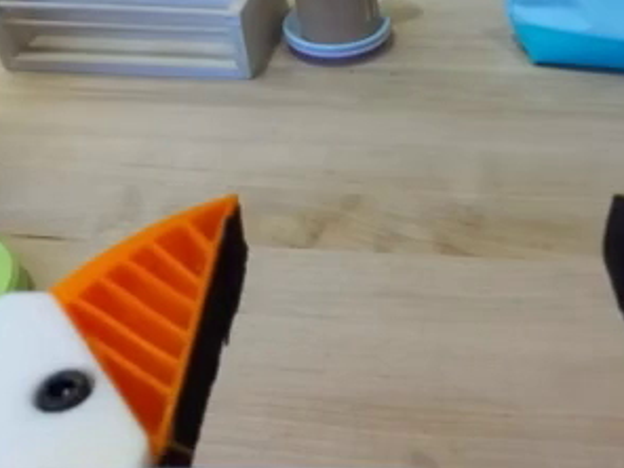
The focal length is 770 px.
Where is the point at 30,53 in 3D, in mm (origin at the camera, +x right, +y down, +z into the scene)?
(-200, -131, 579)

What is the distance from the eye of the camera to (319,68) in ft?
1.79

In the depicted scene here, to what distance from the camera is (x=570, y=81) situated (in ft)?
1.66

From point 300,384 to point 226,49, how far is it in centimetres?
27.4

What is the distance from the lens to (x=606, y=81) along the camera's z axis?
1.641ft

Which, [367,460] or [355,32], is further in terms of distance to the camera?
[355,32]

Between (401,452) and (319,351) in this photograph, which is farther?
(319,351)

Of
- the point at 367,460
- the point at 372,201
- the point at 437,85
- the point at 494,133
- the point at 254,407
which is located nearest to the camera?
the point at 367,460

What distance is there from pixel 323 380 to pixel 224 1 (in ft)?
0.96

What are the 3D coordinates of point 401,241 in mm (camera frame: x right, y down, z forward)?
(48, 4, 408)

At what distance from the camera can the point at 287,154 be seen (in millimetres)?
474

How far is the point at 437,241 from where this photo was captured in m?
0.41

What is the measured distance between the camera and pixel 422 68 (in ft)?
1.75

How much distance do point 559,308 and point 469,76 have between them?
0.21m

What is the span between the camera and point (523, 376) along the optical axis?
33.8 cm

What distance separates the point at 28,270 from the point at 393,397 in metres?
0.21

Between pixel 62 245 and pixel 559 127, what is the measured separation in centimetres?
29.8

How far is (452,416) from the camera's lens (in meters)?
0.33

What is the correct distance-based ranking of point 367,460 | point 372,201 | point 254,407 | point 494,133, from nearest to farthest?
point 367,460 < point 254,407 < point 372,201 < point 494,133

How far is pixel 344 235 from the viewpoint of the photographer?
418 millimetres

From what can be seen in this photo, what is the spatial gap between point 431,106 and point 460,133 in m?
0.04

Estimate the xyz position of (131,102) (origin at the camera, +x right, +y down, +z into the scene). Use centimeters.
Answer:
(-11.9, -8.9, 53.5)

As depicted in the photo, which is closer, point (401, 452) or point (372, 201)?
point (401, 452)
